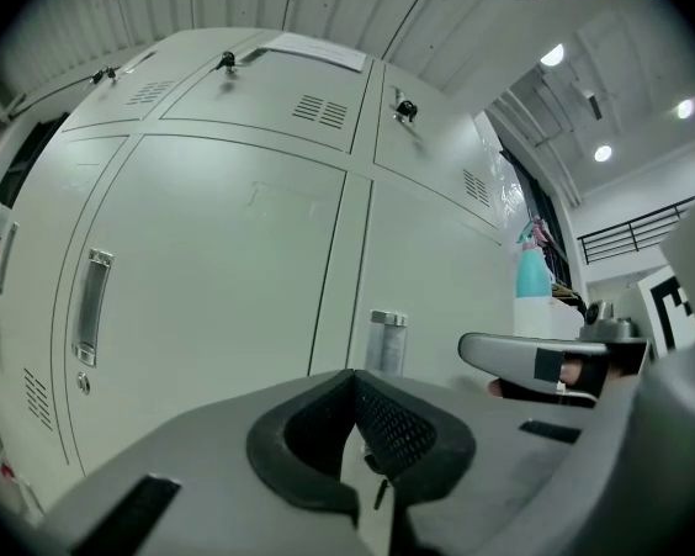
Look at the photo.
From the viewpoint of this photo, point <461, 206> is 0.250 m away.
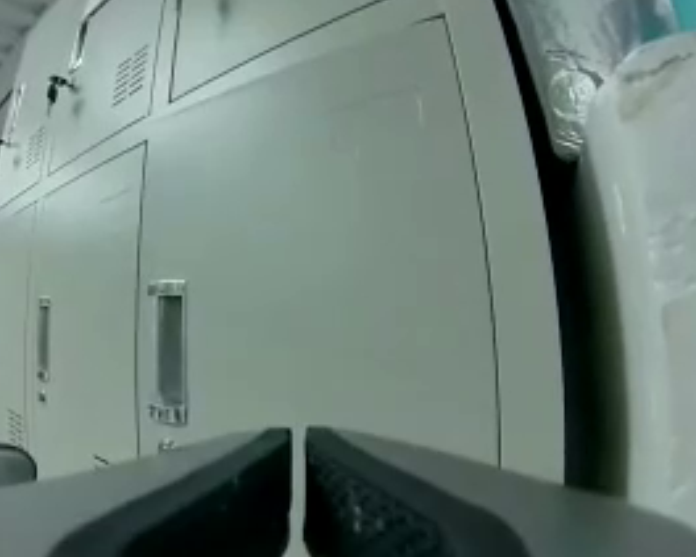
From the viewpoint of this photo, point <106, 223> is 0.362 m away.
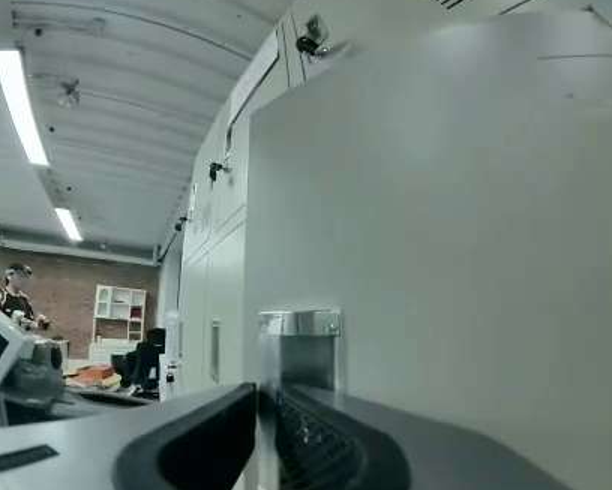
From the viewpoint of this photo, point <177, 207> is 2.925 m away.
